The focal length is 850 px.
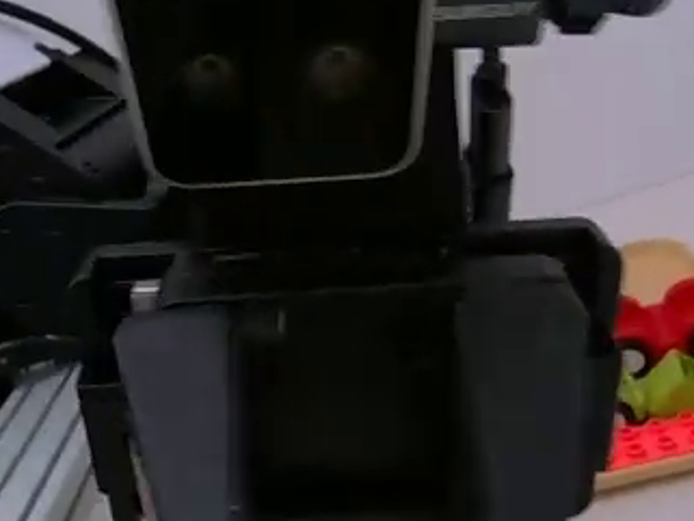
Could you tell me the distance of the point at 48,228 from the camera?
221mm

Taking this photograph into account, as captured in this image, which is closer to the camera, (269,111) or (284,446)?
(269,111)

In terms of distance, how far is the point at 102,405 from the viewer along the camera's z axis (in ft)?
0.539

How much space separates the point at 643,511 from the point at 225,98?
0.387 metres

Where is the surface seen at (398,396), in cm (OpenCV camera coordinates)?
(0.9, 2.4, 15.1)

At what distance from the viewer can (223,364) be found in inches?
5.08

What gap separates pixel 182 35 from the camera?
0.116 metres

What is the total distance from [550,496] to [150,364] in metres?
0.061

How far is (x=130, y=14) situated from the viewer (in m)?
0.114

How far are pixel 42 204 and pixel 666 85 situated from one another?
2.167ft

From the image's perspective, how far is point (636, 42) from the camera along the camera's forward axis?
0.743 meters

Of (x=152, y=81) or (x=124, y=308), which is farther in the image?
(x=124, y=308)

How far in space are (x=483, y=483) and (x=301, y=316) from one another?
4.2 centimetres

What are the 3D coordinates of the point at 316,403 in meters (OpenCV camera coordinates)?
(-0.006, 0.025, 0.151)

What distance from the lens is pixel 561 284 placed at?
0.141 metres

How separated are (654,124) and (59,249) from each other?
66.0cm

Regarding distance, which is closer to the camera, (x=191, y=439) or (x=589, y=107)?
(x=191, y=439)

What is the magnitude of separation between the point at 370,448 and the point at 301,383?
0.019m

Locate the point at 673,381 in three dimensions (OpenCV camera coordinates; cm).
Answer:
(17.9, 6.7, 48.4)

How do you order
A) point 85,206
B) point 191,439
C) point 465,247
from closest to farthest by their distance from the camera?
point 191,439 → point 465,247 → point 85,206

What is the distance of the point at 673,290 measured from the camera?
562 millimetres

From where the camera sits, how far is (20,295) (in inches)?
9.07

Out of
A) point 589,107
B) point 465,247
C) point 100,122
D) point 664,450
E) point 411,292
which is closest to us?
point 411,292
